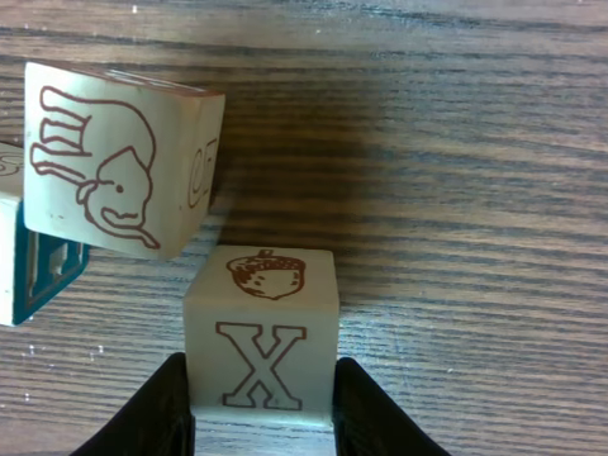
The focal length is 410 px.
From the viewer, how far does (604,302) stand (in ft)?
0.359

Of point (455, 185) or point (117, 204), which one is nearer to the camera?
point (117, 204)

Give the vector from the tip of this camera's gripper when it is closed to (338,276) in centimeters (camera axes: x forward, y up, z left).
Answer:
(1.4, 2.2, -1.6)

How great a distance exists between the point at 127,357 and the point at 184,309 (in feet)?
0.173

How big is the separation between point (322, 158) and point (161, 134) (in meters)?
0.042

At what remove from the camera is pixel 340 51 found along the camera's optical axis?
0.091m

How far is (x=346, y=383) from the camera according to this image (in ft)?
0.264

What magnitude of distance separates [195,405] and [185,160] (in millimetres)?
51

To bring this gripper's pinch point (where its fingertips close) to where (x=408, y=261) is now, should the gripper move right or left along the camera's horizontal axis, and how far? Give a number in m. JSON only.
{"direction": "right", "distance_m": 0.034}

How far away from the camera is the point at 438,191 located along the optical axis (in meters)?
0.101

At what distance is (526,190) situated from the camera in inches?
3.95

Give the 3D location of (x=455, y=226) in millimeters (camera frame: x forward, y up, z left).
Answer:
(103, 1, -37)

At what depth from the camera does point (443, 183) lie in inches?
3.94

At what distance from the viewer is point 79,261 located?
0.340 feet

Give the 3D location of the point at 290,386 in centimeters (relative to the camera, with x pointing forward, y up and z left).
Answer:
(8.4, -3.2, 0.3)

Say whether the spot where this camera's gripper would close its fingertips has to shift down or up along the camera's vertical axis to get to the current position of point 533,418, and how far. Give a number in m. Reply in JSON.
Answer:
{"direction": "down", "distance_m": 0.020}

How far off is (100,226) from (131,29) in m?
0.048

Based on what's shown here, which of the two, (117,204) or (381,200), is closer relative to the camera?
(117,204)

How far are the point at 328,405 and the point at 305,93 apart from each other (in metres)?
0.068

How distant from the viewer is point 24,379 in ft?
0.400

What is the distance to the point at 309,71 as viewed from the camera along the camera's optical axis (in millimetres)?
92

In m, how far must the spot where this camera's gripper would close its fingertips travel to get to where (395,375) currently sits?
0.041

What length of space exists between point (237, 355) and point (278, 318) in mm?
11

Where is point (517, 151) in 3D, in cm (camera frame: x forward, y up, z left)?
(9.7, 1.8, -4.9)
